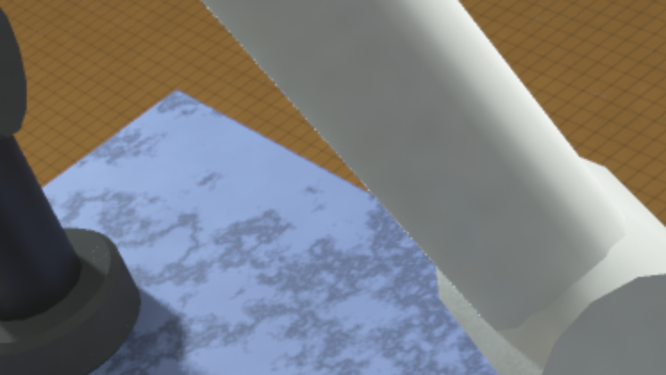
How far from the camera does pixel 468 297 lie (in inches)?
25.13

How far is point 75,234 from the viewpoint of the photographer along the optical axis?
3.501 ft

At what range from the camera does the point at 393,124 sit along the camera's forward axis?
578 mm

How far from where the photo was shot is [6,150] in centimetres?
98.4
